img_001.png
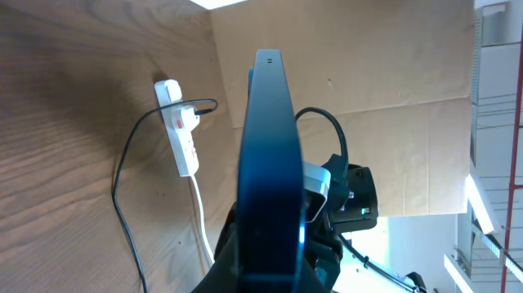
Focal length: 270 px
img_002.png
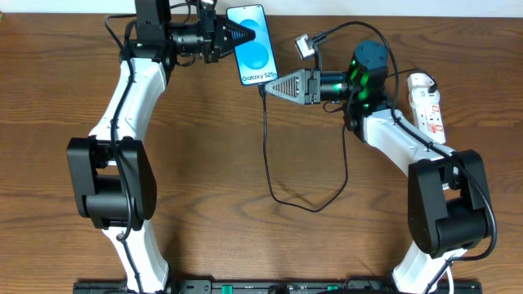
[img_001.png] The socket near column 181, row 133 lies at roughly 55 centimeters from the camera.
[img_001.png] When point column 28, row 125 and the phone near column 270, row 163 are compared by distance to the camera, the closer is the phone near column 270, row 163.
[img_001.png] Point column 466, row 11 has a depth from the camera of 72 centimeters.
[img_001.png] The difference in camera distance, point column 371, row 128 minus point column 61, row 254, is 57 centimeters.
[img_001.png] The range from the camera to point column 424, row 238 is 370 centimeters.
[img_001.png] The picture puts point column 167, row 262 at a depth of 49 centimeters.
